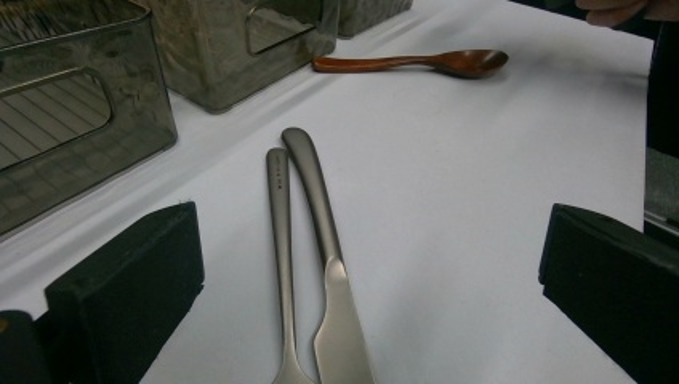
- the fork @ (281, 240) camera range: 0.17 m.
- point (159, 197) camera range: 0.19 m.
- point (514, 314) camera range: 0.16 m.
